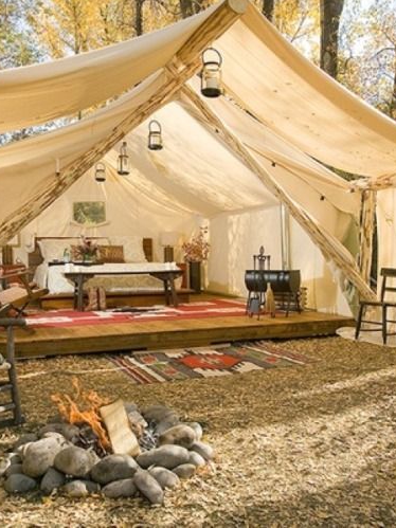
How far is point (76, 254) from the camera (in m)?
9.102
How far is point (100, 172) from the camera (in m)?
9.125
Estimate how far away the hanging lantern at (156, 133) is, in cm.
713.3
